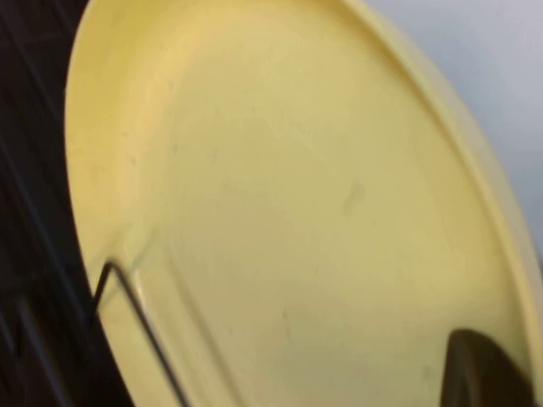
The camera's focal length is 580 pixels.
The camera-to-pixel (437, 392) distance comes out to 5.4 inches.
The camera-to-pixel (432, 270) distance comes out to 5.1 inches.
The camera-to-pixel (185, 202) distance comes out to 8.1 inches.
